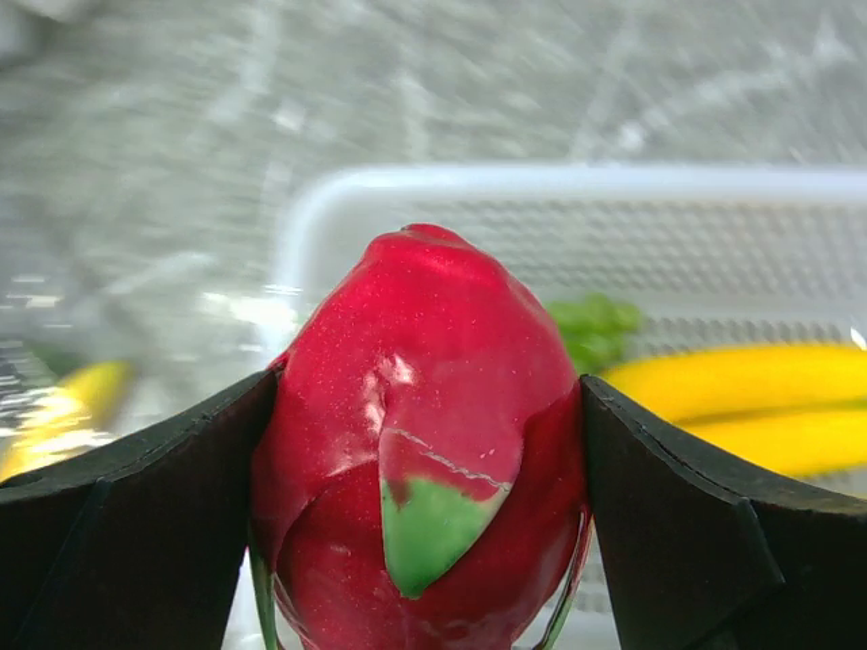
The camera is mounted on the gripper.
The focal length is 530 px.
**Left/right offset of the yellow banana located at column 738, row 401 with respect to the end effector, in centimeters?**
For the yellow banana located at column 738, row 401: 16 centimeters to the right.

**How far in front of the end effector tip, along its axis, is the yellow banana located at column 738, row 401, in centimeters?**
Roughly 6 centimeters.

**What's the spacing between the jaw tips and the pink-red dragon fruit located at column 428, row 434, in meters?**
Around 0.05 meters to the pink-red dragon fruit located at column 428, row 434.

